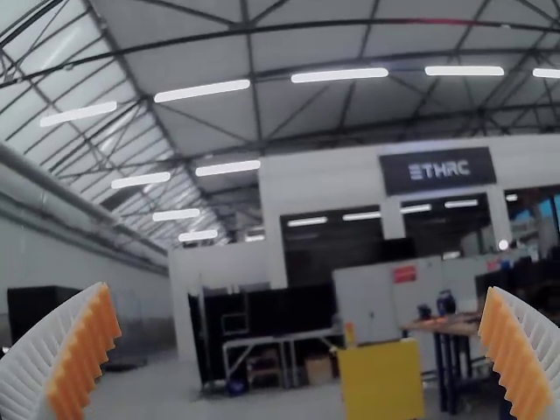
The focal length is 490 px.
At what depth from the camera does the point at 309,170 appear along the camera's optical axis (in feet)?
20.667

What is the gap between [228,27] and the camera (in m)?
4.527

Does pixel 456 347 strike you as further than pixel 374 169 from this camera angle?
No

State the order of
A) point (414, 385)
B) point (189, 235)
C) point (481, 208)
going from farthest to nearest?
1. point (189, 235)
2. point (481, 208)
3. point (414, 385)

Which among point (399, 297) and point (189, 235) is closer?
point (399, 297)

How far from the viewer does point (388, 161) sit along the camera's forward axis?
6.137 m

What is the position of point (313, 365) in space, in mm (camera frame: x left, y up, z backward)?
(-170, -2112, -6702)

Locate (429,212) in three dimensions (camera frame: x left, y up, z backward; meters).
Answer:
(-1.651, 0.084, -6.100)

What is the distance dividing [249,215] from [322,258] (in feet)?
7.368

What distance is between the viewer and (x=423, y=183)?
19.747ft

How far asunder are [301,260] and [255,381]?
2.041 meters

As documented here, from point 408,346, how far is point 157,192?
18.299ft

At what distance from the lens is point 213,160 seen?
7.587 m

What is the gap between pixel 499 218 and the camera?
18.426 feet

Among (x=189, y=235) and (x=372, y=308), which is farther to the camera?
(x=189, y=235)

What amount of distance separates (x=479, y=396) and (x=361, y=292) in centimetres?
227.7

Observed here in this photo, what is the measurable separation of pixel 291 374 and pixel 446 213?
3170mm

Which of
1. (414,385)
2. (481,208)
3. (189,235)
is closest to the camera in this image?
(414,385)

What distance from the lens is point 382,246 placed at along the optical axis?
619.1 cm

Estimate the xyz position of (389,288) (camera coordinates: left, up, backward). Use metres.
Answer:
(-1.135, -0.898, -6.117)

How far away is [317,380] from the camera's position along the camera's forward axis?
261.68 inches

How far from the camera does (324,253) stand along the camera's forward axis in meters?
6.301

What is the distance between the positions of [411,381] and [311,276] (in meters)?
2.654
